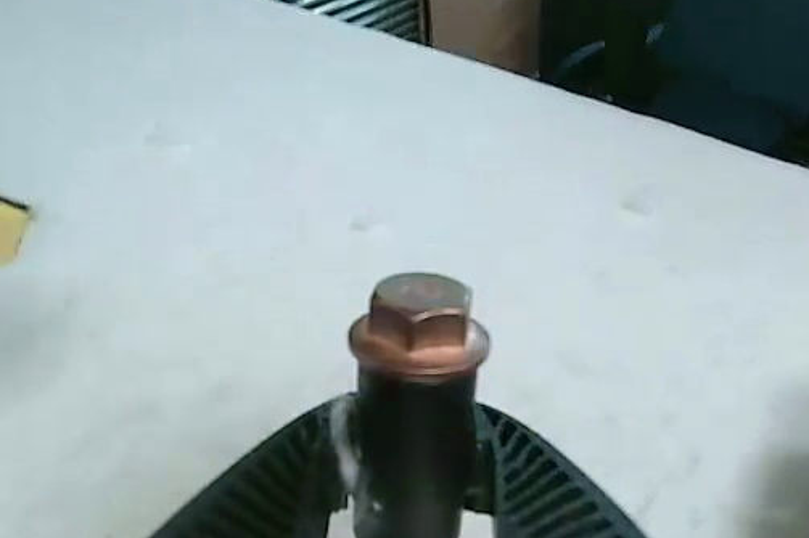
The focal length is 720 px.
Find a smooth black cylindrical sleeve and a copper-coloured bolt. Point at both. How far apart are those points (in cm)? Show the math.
Smooth black cylindrical sleeve: pixel (414, 450), depth ≈ 11.5 cm
Copper-coloured bolt: pixel (417, 323), depth ≈ 10.6 cm
Offset across the image ≈ 2.0 cm
Depth offset = 11.5 - 10.6 = 0.9 cm
Straight-line distance = √(offset across the image² + depth offset²) = √(2.0² + 0.9²) = 2.2 cm
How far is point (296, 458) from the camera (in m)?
0.11
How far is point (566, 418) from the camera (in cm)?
26.5
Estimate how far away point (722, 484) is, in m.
0.25
